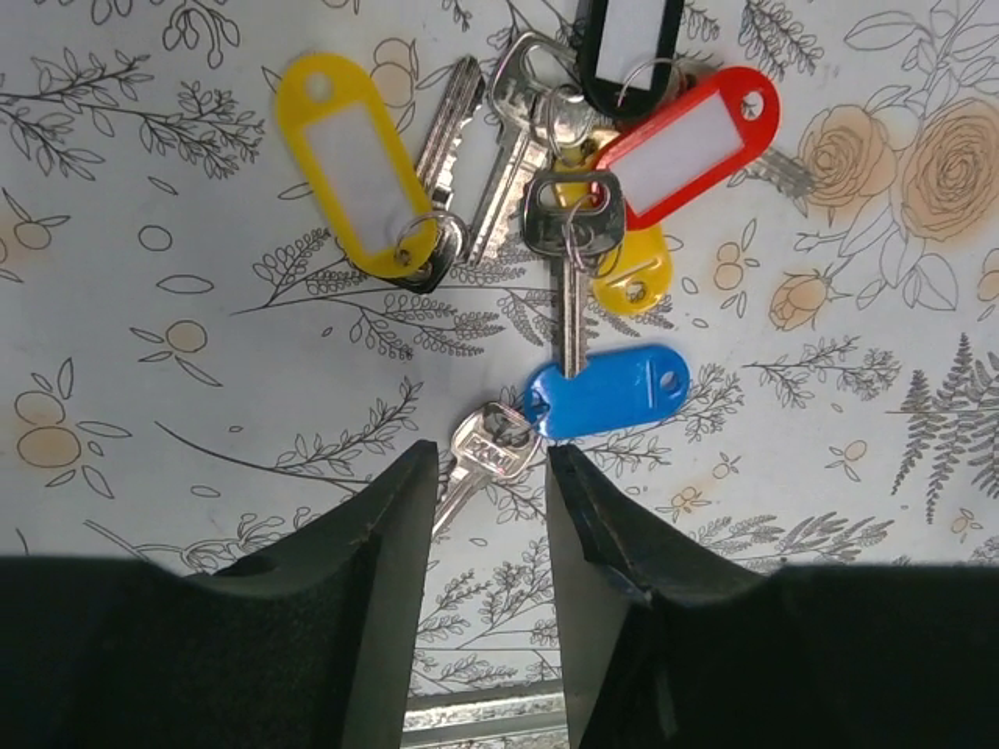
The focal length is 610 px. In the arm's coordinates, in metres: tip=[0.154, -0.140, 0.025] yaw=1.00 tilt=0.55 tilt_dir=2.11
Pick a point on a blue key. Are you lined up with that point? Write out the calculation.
Blue key: at (626, 389)
Where the gripper would land: (471, 427)
Gap right in the picture: about 0.043 m
Gap up in the picture: about 0.009 m
Picture right, in the arm's axes = (cos(yaw), sin(yaw)) = (cos(1.00), sin(1.00)) = (0.540, 0.841)
Picture up, in the arm's axes = (-sin(yaw), cos(yaw)) = (-0.841, 0.540)
Move = gap right * picture right + gap up * picture up = 0.043 * (0.540, 0.841) + 0.009 * (-0.841, 0.540) = (0.016, 0.041) m
Target = tip + move = (0.154, -0.140) + (0.016, 0.041) = (0.170, -0.099) m
Length of the move = sqrt(0.016^2 + 0.041^2) = 0.044 m
Lined up (within 0.02 m)? 0.044 >= 0.02, so no
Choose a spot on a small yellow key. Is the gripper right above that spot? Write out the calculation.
Small yellow key: at (334, 120)
Where the gripper would land: (471, 427)
Gap right in the picture: about -0.028 m
Gap up in the picture: about 0.077 m
Picture right, in the arm's axes = (cos(yaw), sin(yaw)) = (cos(1.00), sin(1.00)) = (0.540, 0.841)
Picture up, in the arm's axes = (-sin(yaw), cos(yaw)) = (-0.841, 0.540)
Move = gap right * picture right + gap up * picture up = -0.028 * (0.540, 0.841) + 0.077 * (-0.841, 0.540) = (-0.080, 0.018) m
Target = tip + move = (0.154, -0.140) + (-0.080, 0.018) = (0.074, -0.122) m
Length of the move = sqrt((-0.080)^2 + 0.018^2) = 0.082 m
Lined up (within 0.02 m)? 0.082 >= 0.02, so no
